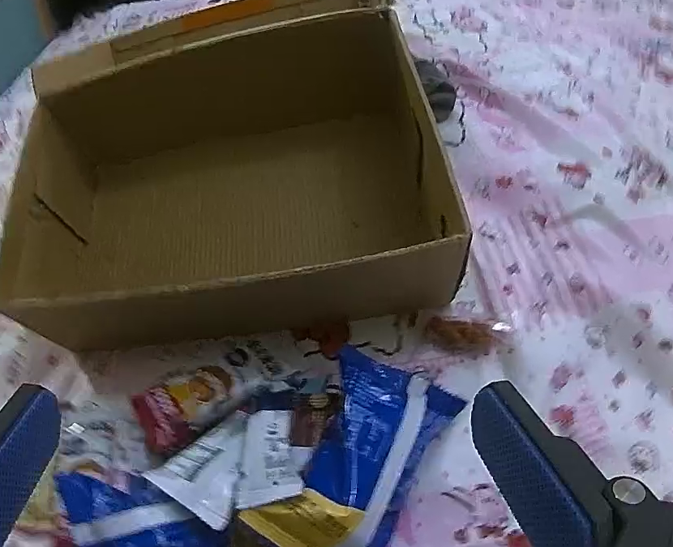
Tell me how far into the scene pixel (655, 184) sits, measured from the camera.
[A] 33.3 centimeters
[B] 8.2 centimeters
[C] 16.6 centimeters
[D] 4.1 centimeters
A
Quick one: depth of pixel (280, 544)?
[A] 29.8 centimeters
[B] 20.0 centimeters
B
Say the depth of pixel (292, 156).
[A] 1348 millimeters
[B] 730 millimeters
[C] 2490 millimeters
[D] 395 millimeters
D
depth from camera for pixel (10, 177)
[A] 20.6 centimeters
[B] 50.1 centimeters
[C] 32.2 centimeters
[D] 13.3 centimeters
B
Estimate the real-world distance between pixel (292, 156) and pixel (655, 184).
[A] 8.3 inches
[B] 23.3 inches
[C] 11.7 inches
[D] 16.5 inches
C
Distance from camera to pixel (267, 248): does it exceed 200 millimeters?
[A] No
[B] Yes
B
